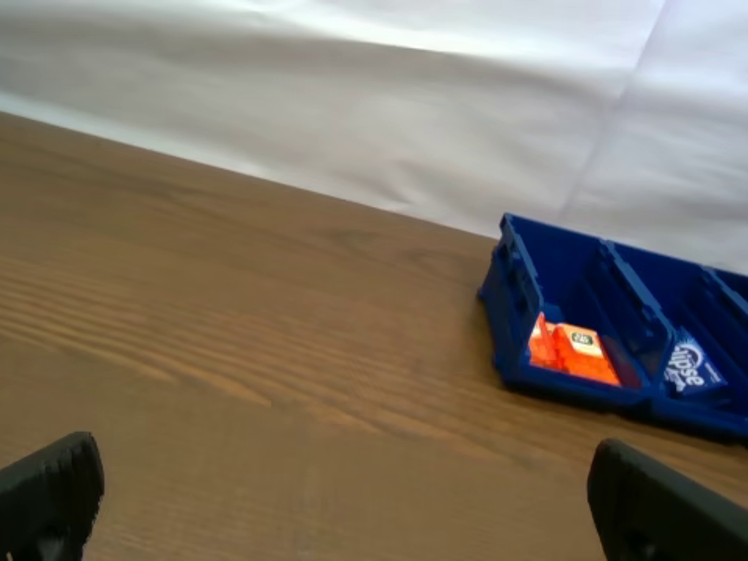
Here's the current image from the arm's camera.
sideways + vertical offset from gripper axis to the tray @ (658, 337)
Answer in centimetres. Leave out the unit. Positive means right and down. [21.3, 11.9]
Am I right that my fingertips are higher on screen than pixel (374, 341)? no
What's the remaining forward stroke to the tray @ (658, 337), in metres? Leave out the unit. 0.243
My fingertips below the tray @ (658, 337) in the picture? yes
